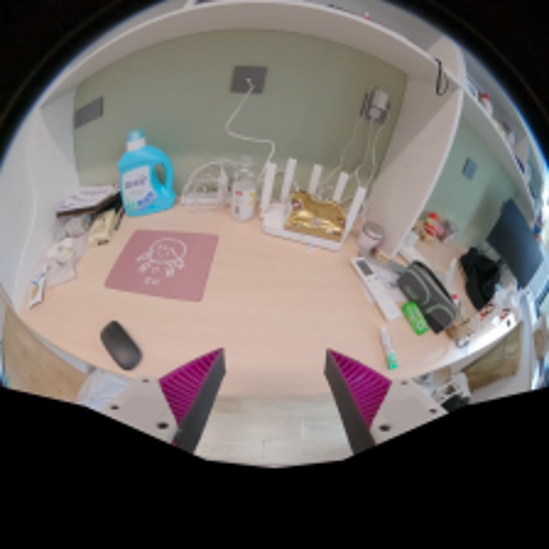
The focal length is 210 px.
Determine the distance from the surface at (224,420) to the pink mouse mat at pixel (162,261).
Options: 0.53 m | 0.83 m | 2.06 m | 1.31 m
0.83 m
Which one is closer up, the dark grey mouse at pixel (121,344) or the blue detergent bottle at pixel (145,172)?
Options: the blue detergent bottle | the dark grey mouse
the dark grey mouse
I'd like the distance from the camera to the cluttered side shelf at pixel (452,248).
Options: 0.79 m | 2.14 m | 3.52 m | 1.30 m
0.79 m
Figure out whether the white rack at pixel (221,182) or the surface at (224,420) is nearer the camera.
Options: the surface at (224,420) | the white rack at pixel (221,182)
the white rack at pixel (221,182)
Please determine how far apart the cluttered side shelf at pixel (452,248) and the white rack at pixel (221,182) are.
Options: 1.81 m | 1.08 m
1.08 m
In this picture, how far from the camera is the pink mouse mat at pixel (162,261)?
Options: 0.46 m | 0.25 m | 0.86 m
0.46 m
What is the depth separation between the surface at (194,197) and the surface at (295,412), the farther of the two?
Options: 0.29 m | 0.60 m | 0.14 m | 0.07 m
0.29 m
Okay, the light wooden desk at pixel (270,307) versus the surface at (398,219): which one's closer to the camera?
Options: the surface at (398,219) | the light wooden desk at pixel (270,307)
the light wooden desk at pixel (270,307)
